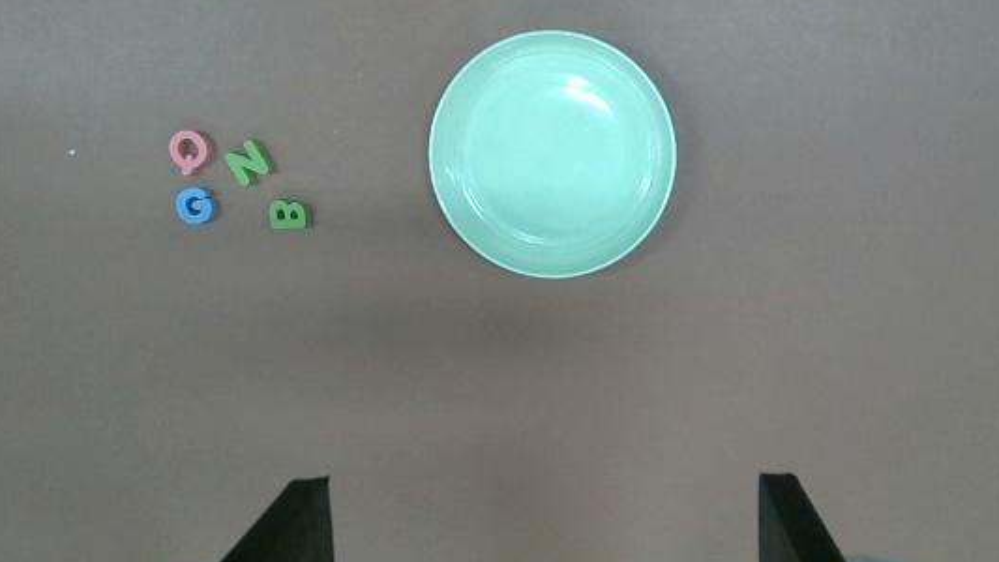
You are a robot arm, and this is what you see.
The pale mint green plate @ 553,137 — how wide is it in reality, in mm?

About 197mm

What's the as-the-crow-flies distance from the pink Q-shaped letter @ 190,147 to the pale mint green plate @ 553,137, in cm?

About 31.3cm

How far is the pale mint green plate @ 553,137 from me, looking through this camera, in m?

About 0.599m

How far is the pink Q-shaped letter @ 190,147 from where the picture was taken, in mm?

About 617mm

